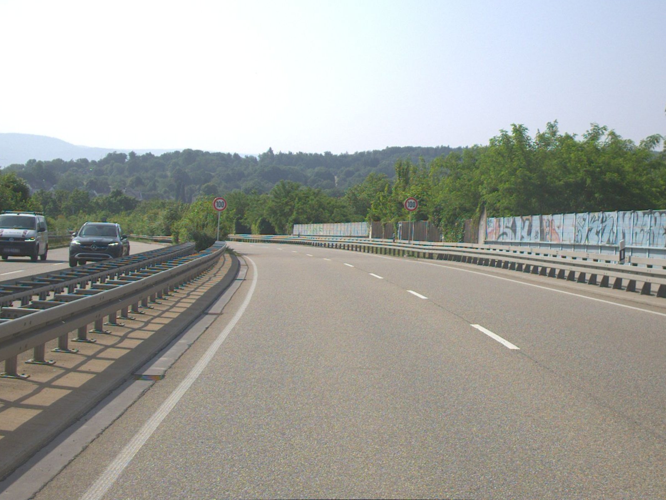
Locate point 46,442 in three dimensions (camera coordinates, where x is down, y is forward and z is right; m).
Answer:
(1.28, 9.56, -1.91)

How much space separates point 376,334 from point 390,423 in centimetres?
845

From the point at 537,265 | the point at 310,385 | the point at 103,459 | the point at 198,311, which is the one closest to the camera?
the point at 103,459

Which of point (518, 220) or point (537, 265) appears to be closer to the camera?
point (537, 265)

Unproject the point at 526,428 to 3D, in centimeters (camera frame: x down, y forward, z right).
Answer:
(135, 1085, 147)

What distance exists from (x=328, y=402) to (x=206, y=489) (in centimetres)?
418

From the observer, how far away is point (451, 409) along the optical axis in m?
12.0

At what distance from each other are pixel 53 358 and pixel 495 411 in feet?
15.5

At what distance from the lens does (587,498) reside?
8.05 meters

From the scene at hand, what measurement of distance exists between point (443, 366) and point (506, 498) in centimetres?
737

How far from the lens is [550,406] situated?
1226 cm

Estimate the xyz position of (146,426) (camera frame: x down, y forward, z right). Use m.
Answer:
(1.32, 10.80, -1.41)

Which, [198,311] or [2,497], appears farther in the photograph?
[198,311]

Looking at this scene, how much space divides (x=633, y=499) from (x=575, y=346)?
1025 centimetres

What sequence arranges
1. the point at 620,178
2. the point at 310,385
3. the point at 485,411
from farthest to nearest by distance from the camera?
the point at 620,178 → the point at 310,385 → the point at 485,411

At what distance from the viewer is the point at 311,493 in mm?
8168

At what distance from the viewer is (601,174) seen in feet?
212

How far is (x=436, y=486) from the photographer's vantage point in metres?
8.46

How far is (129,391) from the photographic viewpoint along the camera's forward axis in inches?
514

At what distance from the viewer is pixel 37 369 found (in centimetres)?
1360

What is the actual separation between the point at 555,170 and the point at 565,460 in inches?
2190

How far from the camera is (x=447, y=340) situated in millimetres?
18748

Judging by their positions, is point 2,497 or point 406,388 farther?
point 406,388
